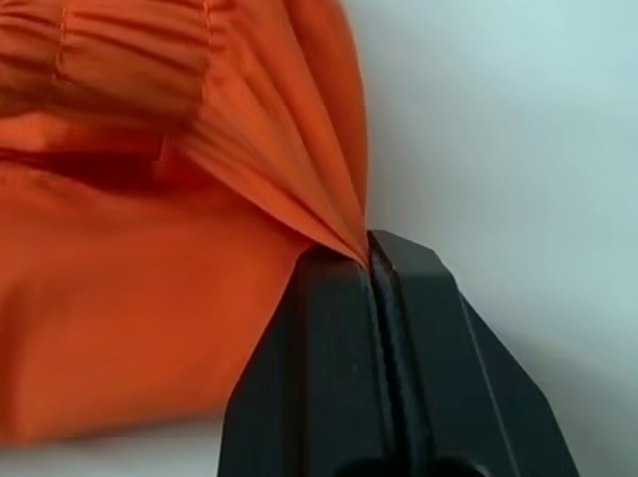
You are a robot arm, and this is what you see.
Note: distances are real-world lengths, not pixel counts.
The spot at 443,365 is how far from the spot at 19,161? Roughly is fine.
0.09 metres
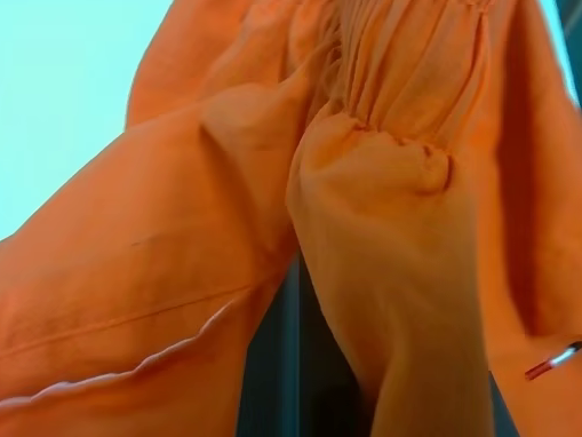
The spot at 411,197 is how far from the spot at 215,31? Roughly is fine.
0.14 metres
